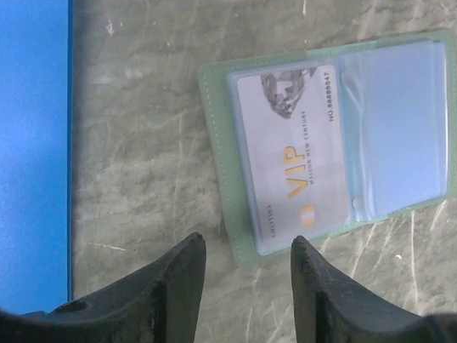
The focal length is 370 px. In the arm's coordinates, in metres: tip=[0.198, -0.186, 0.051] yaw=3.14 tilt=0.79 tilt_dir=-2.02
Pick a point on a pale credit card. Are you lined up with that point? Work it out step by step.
Pale credit card: pixel (289, 99)
Where the gripper would land, going straight down: (215, 215)
Offset right in the picture: about 0.039 m
Offset up in the picture: about 0.059 m
Picture right, in the arm's axes = (cos(yaw), sin(yaw)) = (cos(3.14), sin(3.14)) = (-1.000, 0.002)
Picture up, in the arm's axes = (-sin(yaw), cos(yaw)) = (-0.002, -1.000)
Move = offset right * picture right + offset up * picture up = 0.039 * (-1.000, 0.002) + 0.059 * (-0.002, -1.000) = (-0.039, -0.059) m
Goal = tip + move = (0.198, -0.186) + (-0.039, -0.059) = (0.159, -0.245) m
Length of the move = sqrt((-0.039)^2 + (-0.059)^2) = 0.071 m
Lined up (within 0.02 m)? 0.071 >= 0.02, so no
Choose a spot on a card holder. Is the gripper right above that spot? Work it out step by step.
Card holder: pixel (331, 122)
Where the gripper would land, going straight down: (215, 215)
Offset right in the picture: about 0.063 m
Offset up in the picture: about 0.048 m
Picture right, in the arm's axes = (cos(yaw), sin(yaw)) = (cos(3.14), sin(3.14)) = (-1.000, 0.002)
Picture up, in the arm's axes = (-sin(yaw), cos(yaw)) = (-0.002, -1.000)
Move = offset right * picture right + offset up * picture up = 0.063 * (-1.000, 0.002) + 0.048 * (-0.002, -1.000) = (-0.063, -0.048) m
Goal = tip + move = (0.198, -0.186) + (-0.063, -0.048) = (0.135, -0.234) m
Length of the move = sqrt((-0.063)^2 + (-0.048)^2) = 0.079 m
Lined up (within 0.02 m)? 0.079 >= 0.02, so no
